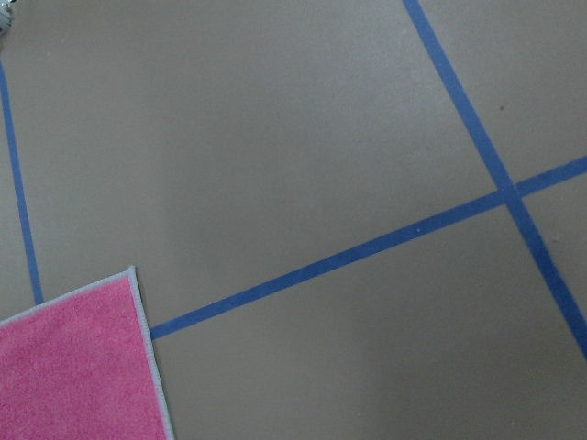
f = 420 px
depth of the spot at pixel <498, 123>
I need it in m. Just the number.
0.288

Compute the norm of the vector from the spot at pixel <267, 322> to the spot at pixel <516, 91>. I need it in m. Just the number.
0.240

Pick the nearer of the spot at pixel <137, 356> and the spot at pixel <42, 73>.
spot at pixel <137, 356>

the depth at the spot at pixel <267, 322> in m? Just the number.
0.316

